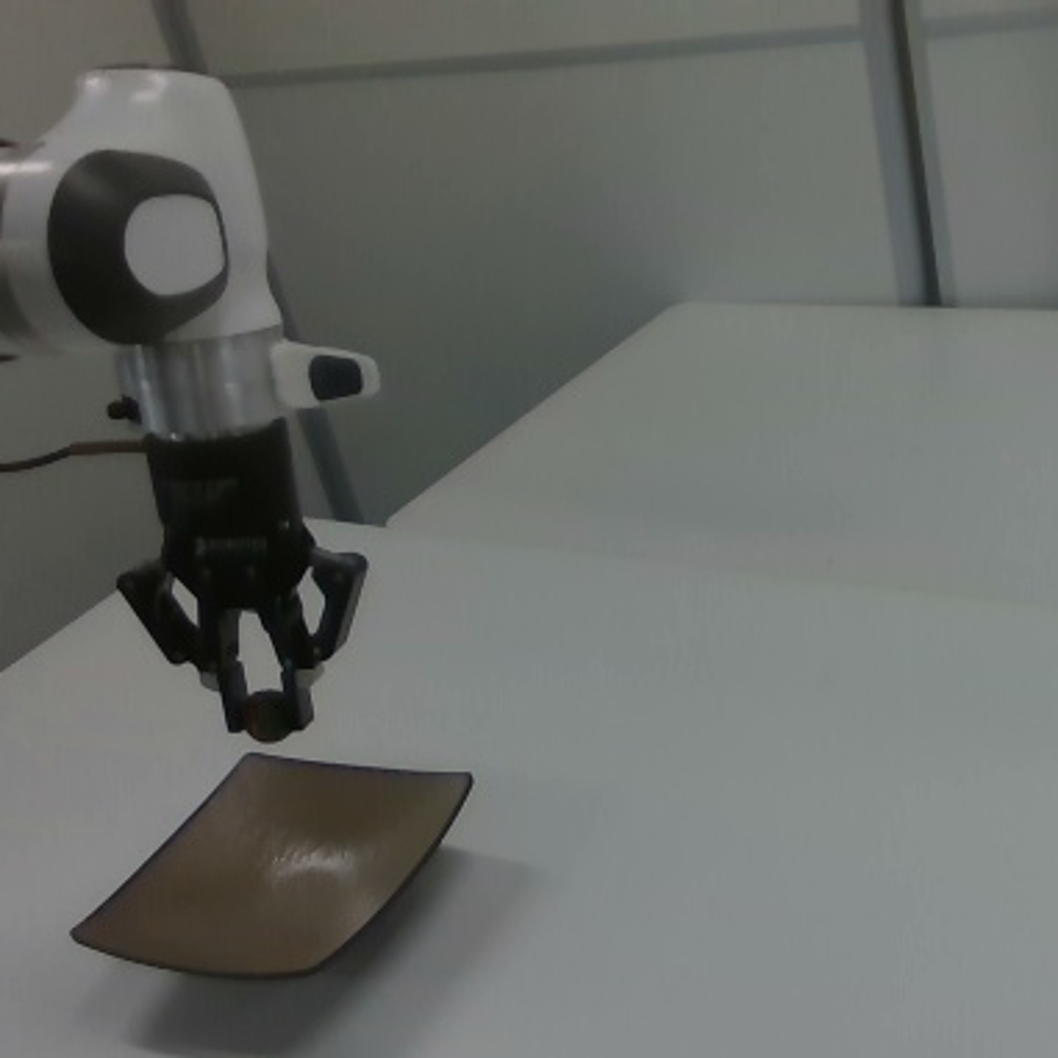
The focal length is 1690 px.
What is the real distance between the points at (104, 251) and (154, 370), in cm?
11.1
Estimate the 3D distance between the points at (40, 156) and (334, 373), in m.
0.19
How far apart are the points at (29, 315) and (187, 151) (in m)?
0.12
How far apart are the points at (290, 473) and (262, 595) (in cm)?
7.0
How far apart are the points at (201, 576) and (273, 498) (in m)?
0.06
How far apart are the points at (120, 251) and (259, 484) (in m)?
0.17
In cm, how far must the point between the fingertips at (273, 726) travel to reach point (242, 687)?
2.9
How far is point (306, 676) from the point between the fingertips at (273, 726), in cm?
4.4
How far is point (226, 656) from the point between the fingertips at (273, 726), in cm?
5.0
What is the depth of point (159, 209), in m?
0.78
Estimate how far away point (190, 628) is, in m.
0.97
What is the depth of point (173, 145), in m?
0.82
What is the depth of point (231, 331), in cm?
87.0
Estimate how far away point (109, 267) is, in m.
0.77
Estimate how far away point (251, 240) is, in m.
0.87
